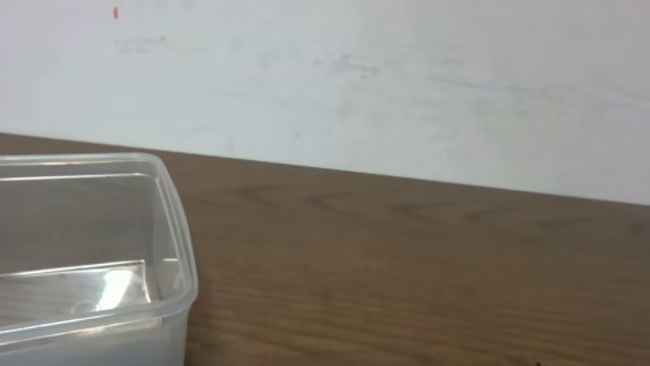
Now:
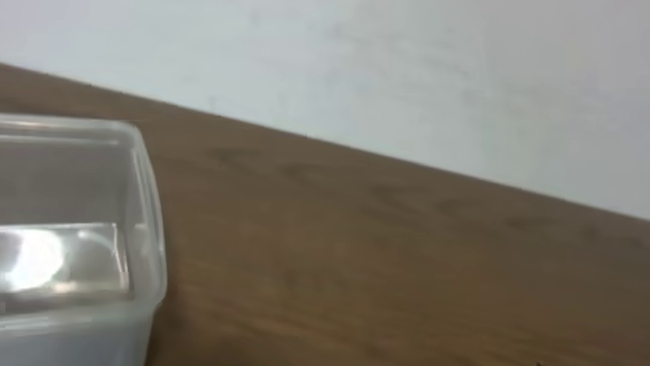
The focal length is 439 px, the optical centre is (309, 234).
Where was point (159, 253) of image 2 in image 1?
[188, 261]
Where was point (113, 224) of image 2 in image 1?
[142, 260]
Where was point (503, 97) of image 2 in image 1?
[517, 103]
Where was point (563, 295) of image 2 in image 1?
[621, 290]
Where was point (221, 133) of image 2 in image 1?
[242, 174]
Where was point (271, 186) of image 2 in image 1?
[296, 214]
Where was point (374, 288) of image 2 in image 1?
[415, 299]
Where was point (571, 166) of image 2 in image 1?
[601, 164]
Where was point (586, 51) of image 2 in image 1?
[593, 46]
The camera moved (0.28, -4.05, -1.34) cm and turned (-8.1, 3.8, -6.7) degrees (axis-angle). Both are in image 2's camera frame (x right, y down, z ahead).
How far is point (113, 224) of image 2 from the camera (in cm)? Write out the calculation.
In image 1: (142, 260)
Lens distortion: small
Without the rotation = (142, 260) rotated by (8.1, -3.8, 6.7) degrees = (109, 176)
Shift in y = 176 - 224 = -48 px
Pixels from centre = 176 - 234 = -58 px
Depth = (focal length * move down - pixels from centre * move ahead) / shift = (439 * (-4.05) - (-58) * (-1.34)) / (-48) = (-1777.95 - 77.72) / (-48) = -1855.67 / (-48) = 38.7 cm
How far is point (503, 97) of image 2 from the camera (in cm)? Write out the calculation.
In image 1: (517, 103)
Lens distortion: small
Without the rotation = (517, 103) rotated by (8.1, -3.8, 6.7) degrees = (509, 62)
Shift in y = 62 - 97 = -35 px
Pixels from centre = 62 - 234 = -172 px
Depth = (focal length * move down - pixels from centre * move ahead) / shift = (439 * (-4.05) - (-172) * (-1.34)) / (-35) = (-1777.95 - 230.48) / (-35) = -2008.43 / (-35) = 57.4 cm
